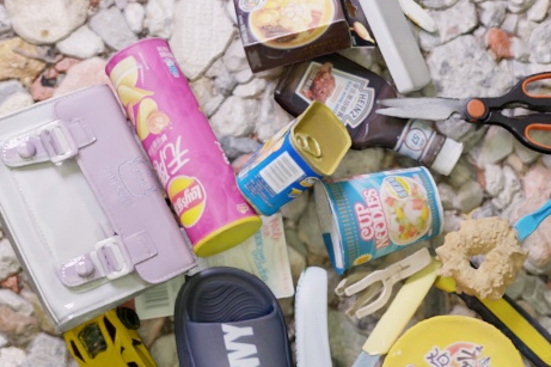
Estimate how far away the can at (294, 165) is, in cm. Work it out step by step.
Edges: (247, 201), (340, 120)
Actual span across the view ≈ 11.8 cm
Span in pixels = √((340 − 247)² + (201 − 120)²) = 123 px
Focal length ≈ 1100 px
Distance = focal length × actual span / span in pixels = 1100 × 11.8 / 123 = 105.5 cm
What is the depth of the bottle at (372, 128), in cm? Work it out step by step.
Edges: (286, 70), (459, 157)
Actual span across the view ≈ 19.6 cm
Span in pixels = √((459 − 286)² + (157 − 70)²) = 194 px
Distance = focal length × actual span / span in pixels = 1100 × 19.6 / 194 = 111.1 cm
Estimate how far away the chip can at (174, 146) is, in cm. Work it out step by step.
Edges: (133, 43), (234, 246)
Actual span across the view ≈ 22.0 cm
Span in pixels = √((234 − 133)² + (246 − 43)²) = 227 px
Distance = focal length × actual span / span in pixels = 1100 × 22.0 / 227 = 106.6 cm
